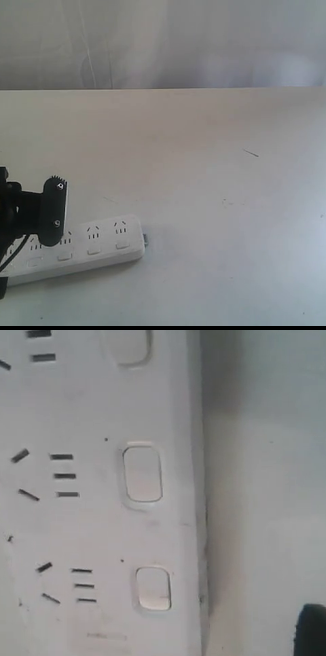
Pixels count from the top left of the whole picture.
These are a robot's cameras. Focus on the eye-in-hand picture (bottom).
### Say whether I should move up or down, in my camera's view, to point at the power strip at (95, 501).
It's up.

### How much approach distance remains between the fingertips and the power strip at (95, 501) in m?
Estimated 0.032 metres.

